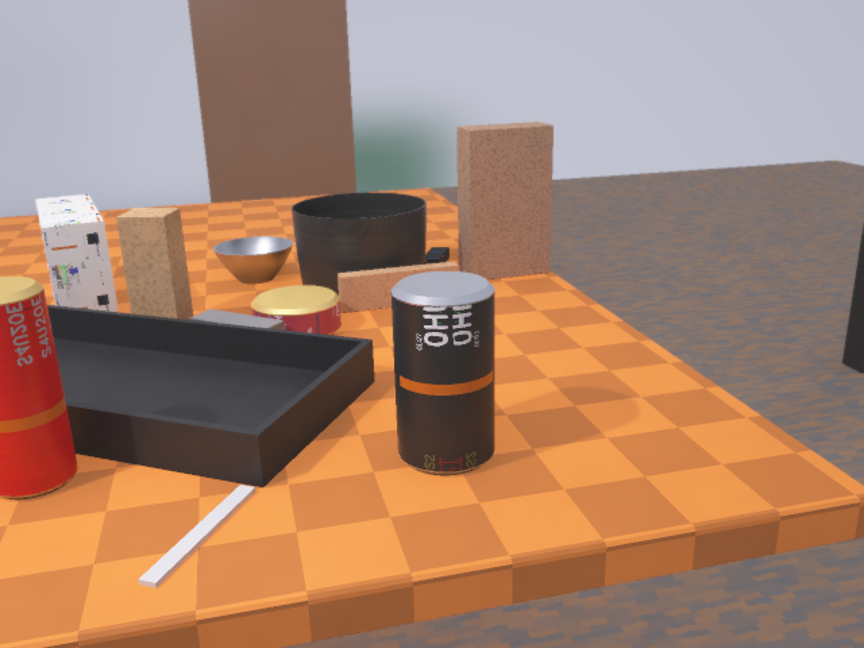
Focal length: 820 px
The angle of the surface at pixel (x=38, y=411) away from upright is 0°.
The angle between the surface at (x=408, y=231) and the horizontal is 88°.
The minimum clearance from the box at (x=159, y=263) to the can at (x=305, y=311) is 2.4 inches.
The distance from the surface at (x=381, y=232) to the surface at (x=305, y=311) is 5.9 inches.
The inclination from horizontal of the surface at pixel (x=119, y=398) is 0°.
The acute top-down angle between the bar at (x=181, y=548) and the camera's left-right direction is 71°.
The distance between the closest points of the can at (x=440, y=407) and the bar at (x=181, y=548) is 3.8 inches.
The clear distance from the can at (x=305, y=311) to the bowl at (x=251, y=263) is 4.5 inches.
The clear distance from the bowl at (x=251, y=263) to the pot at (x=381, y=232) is 0.5 inches.
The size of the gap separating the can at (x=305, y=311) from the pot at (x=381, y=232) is 2.1 inches.
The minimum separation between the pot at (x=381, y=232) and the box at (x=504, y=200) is 1.6 inches.
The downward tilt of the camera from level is 19°.
